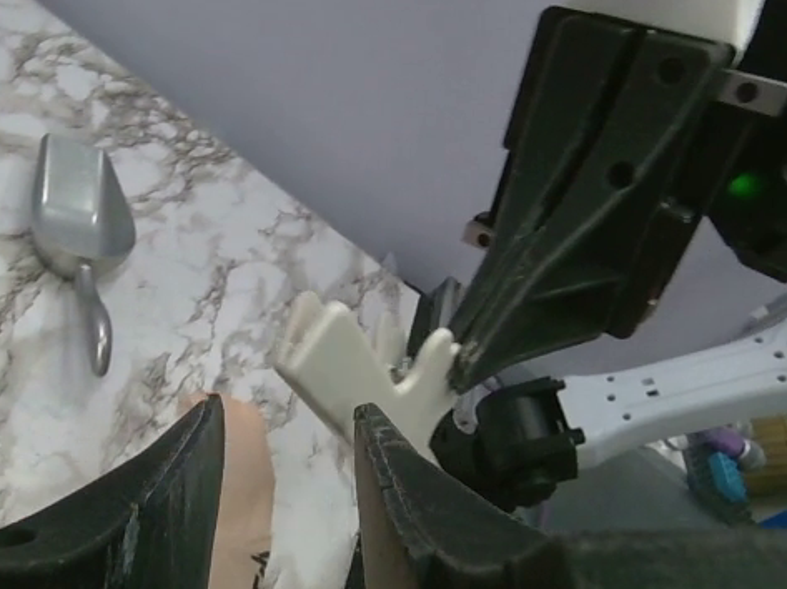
Measured left/right from the fingertips, the grey metal scoop sits 17.2 cm left.
Measured along the approach axis, the fingertips are short of the grey metal scoop by 30.2 cm.
